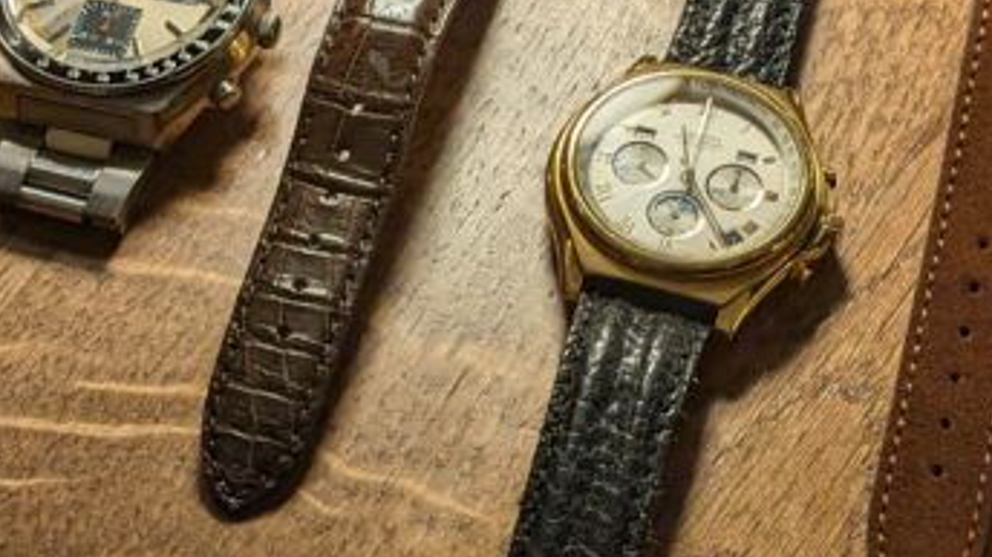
<question>I'm about to grab the gold watch case @ (673, 269). How wide is it? I need it in mm.</question>
<answer>40 millimeters or so.</answer>
<question>What's the depth of the vintage chronograph watch @ (632, 367) in this frame? I need it in mm.</question>
<answer>The depth is 462 millimeters.</answer>
<question>If you stretched a string from the gold watch case @ (673, 269) straight to the vintage chronograph watch @ (632, 367), how long would it be? I need it in mm.</question>
<answer>About 14 millimeters apart.</answer>
